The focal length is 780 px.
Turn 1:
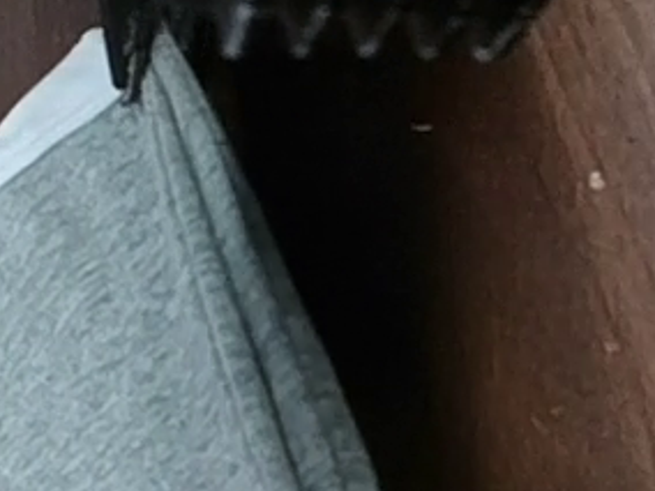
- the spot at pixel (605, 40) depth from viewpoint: 13cm
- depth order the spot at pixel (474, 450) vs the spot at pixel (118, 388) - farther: The spot at pixel (118, 388)
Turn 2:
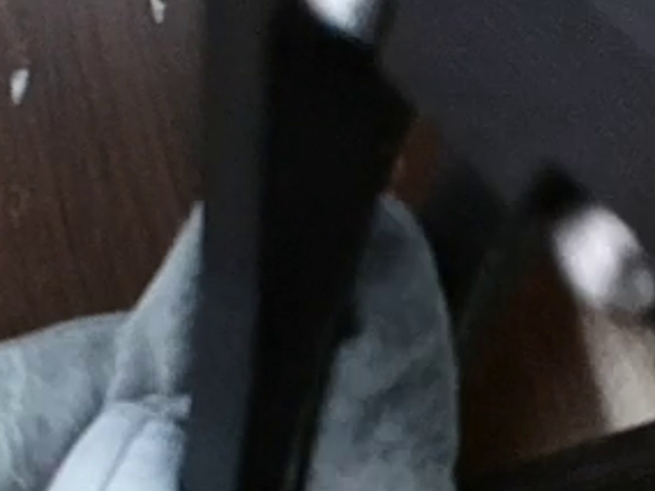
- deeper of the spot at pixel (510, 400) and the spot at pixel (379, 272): The spot at pixel (510, 400)
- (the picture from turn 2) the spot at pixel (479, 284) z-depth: 9cm
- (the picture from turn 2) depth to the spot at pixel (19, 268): 10cm
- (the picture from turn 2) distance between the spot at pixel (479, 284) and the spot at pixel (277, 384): 3cm
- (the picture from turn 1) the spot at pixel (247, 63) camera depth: 16cm
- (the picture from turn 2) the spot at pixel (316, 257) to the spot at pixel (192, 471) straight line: 3cm
